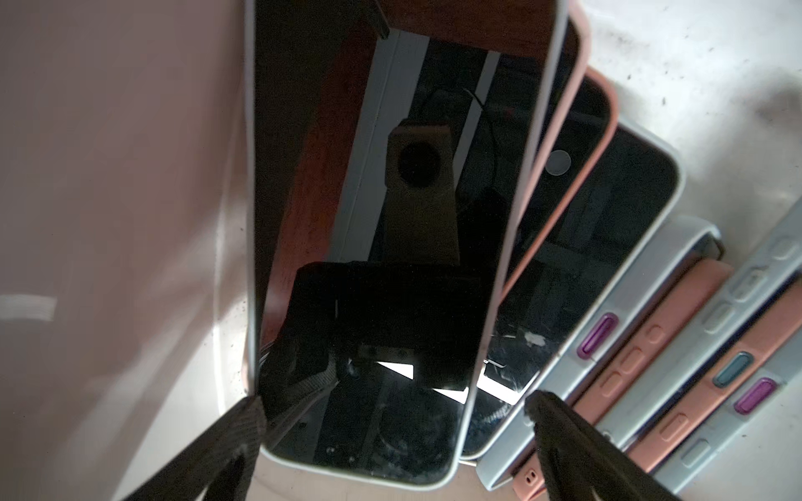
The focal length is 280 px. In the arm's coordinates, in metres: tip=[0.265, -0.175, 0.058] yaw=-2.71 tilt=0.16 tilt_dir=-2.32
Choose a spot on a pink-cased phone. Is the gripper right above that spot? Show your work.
Pink-cased phone: pixel (703, 279)
Spot straight below the gripper: (398, 407)
Gap right in the image ≈ 0.123 m
Gap up in the image ≈ 0.030 m
Image right, in the arm's axes = (cos(yaw), sin(yaw)) = (cos(-2.71), sin(-2.71)) = (-0.908, -0.418)
Image up, in the arm's axes = (-sin(yaw), cos(yaw)) = (0.418, -0.908)
Move = gap right * image right + gap up * image up = 0.123 * (-0.908, -0.418) + 0.030 * (0.418, -0.908) = (-0.099, -0.079) m
Target = tip + move = (0.265, -0.175) + (-0.099, -0.079) = (0.166, -0.254) m
Length of the move = sqrt((-0.099)^2 + (-0.079)^2) = 0.127 m
Lined up (within 0.02 m)? 0.127 >= 0.02, so no
